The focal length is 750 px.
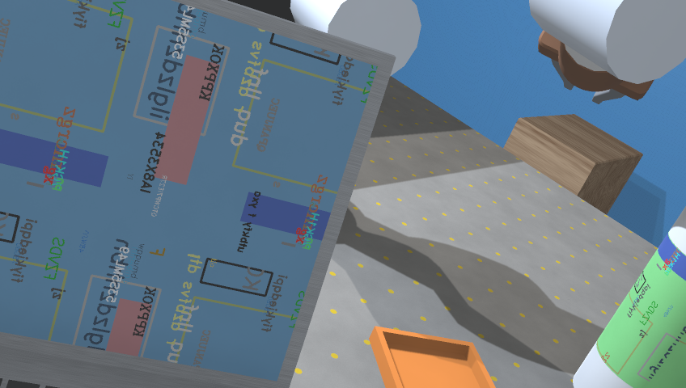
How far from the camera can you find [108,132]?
400mm

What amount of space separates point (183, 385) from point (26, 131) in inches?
6.71

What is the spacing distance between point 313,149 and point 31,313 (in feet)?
0.597

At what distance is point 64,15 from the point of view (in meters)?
0.381

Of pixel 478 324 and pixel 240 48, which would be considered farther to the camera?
pixel 478 324

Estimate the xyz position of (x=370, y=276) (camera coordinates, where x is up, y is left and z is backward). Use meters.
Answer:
(-0.072, -0.024, -0.652)

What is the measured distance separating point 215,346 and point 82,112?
0.156 m

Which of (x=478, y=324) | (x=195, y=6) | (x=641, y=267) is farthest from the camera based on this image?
(x=641, y=267)

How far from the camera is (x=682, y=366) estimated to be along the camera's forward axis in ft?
1.819

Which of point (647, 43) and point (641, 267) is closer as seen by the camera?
point (647, 43)

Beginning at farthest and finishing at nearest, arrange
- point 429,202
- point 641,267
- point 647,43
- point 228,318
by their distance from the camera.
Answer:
point 641,267 > point 429,202 > point 647,43 > point 228,318

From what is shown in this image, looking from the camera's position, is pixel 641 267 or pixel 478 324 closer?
pixel 478 324

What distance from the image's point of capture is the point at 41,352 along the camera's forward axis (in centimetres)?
42.2

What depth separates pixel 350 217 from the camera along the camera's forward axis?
0.734m

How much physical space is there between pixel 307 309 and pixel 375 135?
53.1cm

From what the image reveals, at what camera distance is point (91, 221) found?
41.0cm

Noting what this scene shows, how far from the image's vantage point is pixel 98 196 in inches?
16.04

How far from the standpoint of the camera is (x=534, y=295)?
0.734 meters

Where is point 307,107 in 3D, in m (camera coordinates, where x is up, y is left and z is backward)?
(0.049, 0.020, -0.422)

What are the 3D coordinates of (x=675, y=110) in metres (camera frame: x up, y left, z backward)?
(0.300, -1.191, -2.669)

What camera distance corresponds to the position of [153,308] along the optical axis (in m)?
0.430

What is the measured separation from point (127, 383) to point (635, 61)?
0.386m

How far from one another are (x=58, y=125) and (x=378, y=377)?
281 millimetres
